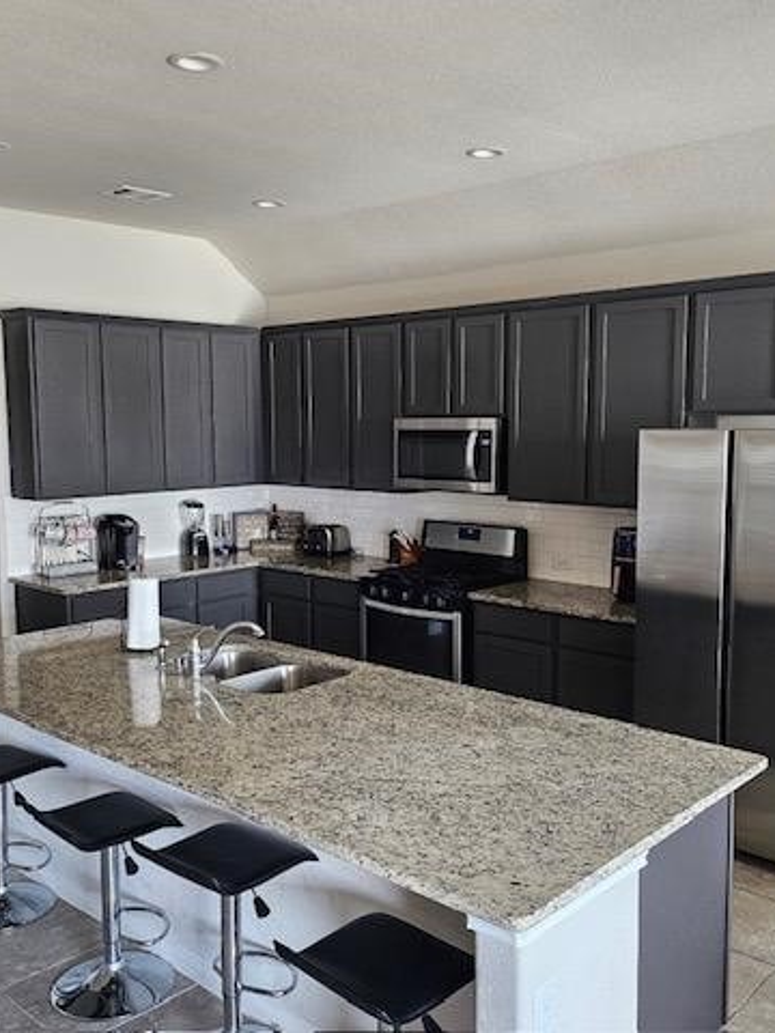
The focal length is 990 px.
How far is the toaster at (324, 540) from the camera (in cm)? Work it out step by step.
Edges: (302, 540), (351, 540)
Actual size: about 31.0 cm
Size in the image = 351 - 302 = 49 px
Distance = focal length * actual size / size in the image = 990 * 31.0 / 49 = 626.3 cm
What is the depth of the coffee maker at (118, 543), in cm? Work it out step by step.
Edges: (118, 513), (118, 573)
Actual size: about 34.3 cm
Size in the image = 573 - 513 = 60 px
Distance = focal length * actual size / size in the image = 990 * 34.3 / 60 = 566.0 cm
